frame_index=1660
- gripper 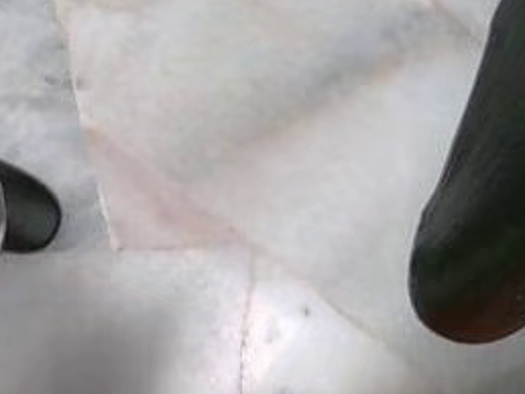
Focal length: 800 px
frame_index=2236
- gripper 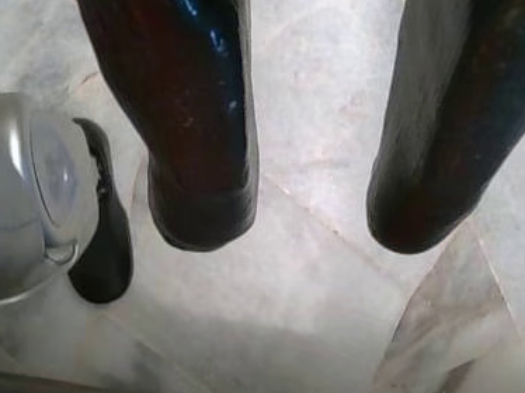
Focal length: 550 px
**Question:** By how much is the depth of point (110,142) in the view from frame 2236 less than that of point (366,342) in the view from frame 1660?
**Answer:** 9.1 centimetres

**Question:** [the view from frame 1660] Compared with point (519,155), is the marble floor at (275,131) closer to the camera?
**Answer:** no

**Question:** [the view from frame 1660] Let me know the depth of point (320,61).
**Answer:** 70.0 centimetres

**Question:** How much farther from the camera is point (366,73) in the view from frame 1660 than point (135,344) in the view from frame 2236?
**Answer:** 11.9 centimetres

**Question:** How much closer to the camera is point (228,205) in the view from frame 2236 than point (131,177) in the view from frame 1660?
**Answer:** 56.7 centimetres

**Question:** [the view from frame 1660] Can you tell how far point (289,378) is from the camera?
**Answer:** 67.2 centimetres

